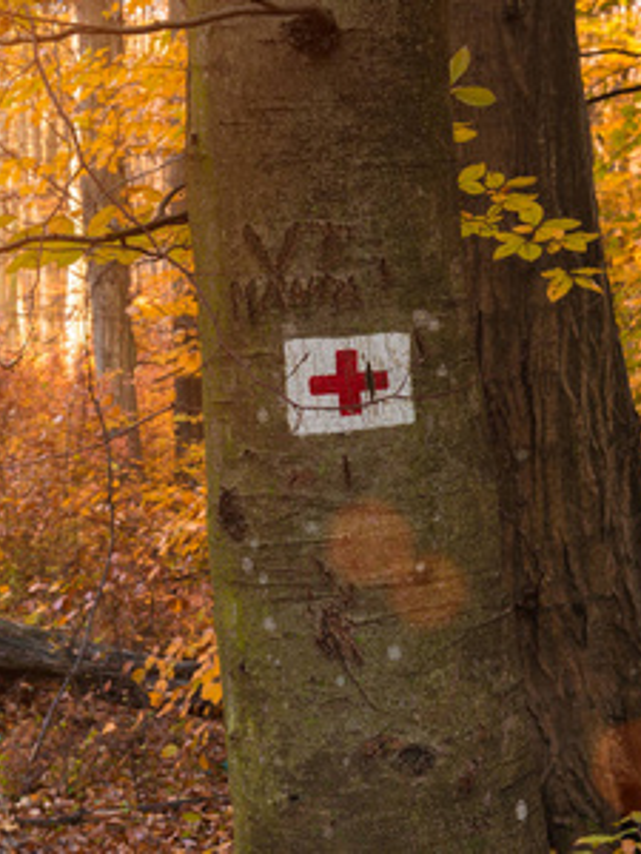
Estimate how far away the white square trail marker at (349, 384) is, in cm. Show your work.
Opposite edges: (284, 384), (412, 384)
Real size parallel to the image plane ~ 21.1 cm
Apparent size = 412 - 284 = 128 px
Focal length ~ 930 px
Depth = focal length * real size / apparent size = 930 * 21.1 / 128 = 153.3 cm
